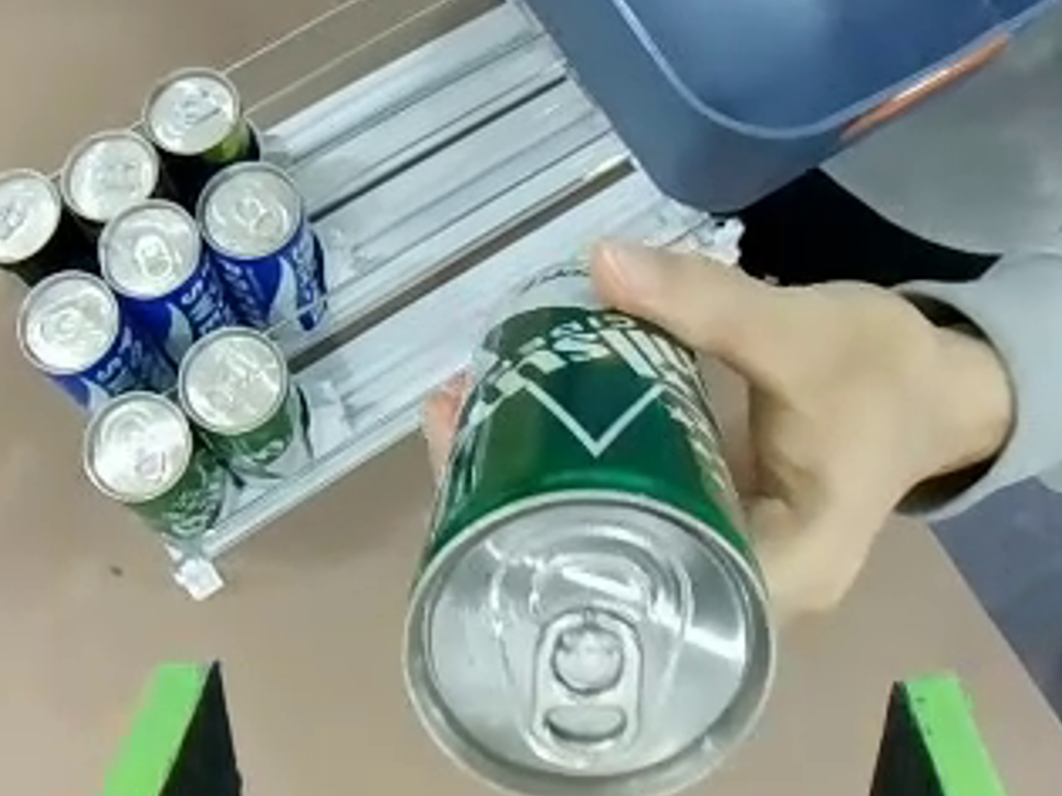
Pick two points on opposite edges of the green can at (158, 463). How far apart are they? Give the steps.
Real span: about 4.5 cm
Endpoints: (129, 503), (187, 424)
Span in the image = sqrt((187 - 129)^2 + (503 - 424)^2) = 98 px
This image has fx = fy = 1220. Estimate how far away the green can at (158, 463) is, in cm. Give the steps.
Distance = focal length * real span / span in the image = 1220 * 4.5 / 98 = 56.0 cm
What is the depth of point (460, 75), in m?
0.759
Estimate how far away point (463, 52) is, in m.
0.764
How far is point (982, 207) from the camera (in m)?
0.682
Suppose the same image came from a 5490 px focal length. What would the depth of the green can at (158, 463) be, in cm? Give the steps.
Distance = focal length * real span / span in the image = 5490 * 4.5 / 98 = 252.1 cm
